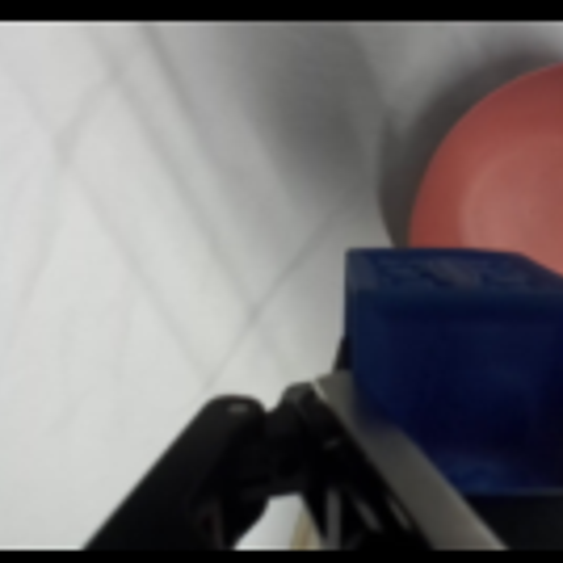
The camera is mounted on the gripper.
1. Measure how much further back the spot at pixel (195, 397) is relative to the small solid bright-blue cube at (472, 367).
A) 28.0 cm B) 245.8 cm C) 119.1 cm D) 57.7 cm
A) 28.0 cm
2. The spot at pixel (275, 98) is it farther from camera than the spot at pixel (535, 367)?
A) Yes B) No
A) Yes
3. How far into the scene is the spot at pixel (191, 228), counting from the camera?
A) 22.2 cm B) 35.1 cm
B) 35.1 cm
4. distance camera the spot at pixel (191, 388)
A) 23.1 cm B) 38.5 cm C) 13.9 cm
B) 38.5 cm
5. Estimate the real-world distance between the small solid bright-blue cube at (472, 367) and the spot at pixel (191, 228).
A) 27.0 cm B) 17.1 cm C) 42.6 cm
A) 27.0 cm
6. Along the viewing direction, how far away is the spot at pixel (102, 73)?
A) 70.8 cm B) 151.8 cm C) 325.6 cm D) 33.0 cm
D) 33.0 cm
7. Report the depth value at the spot at pixel (296, 325).
A) 73.0 cm B) 36.3 cm
B) 36.3 cm
